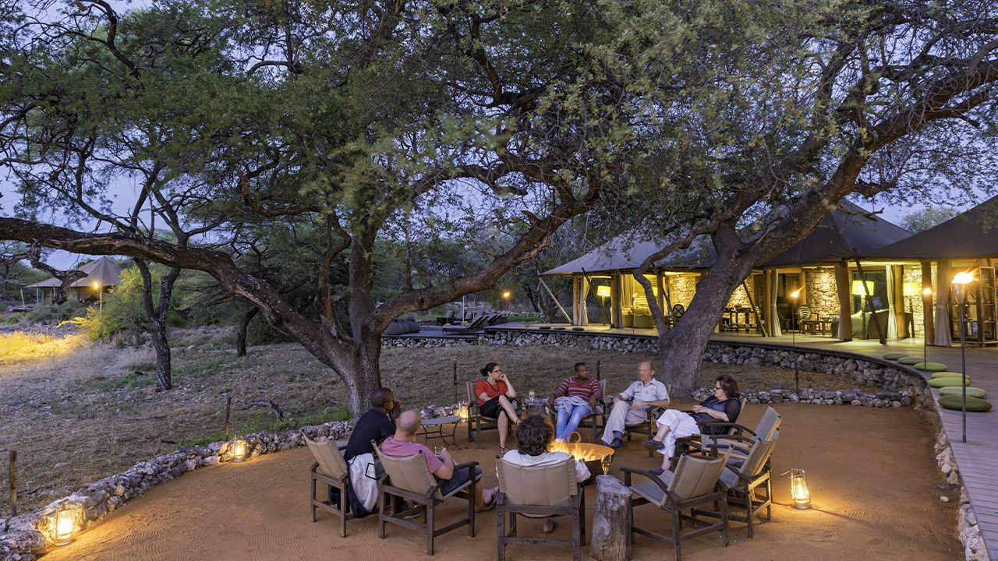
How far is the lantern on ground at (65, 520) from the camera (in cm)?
447.7
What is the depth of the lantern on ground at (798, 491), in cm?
480.9
